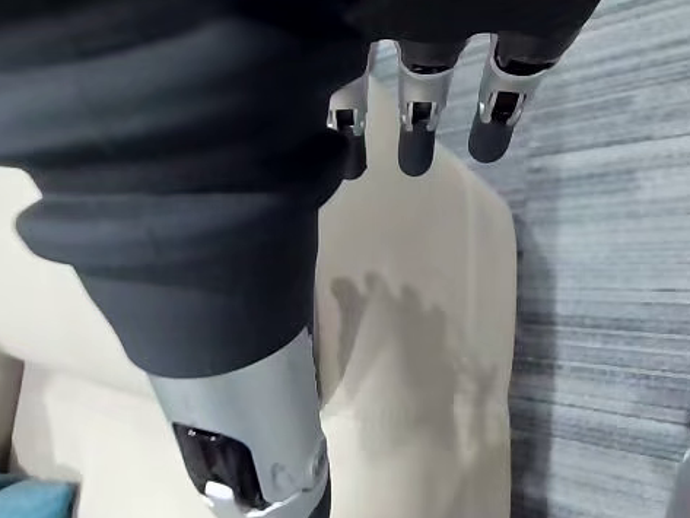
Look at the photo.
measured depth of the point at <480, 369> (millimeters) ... 461
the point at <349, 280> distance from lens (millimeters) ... 320
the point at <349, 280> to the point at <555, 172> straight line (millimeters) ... 456
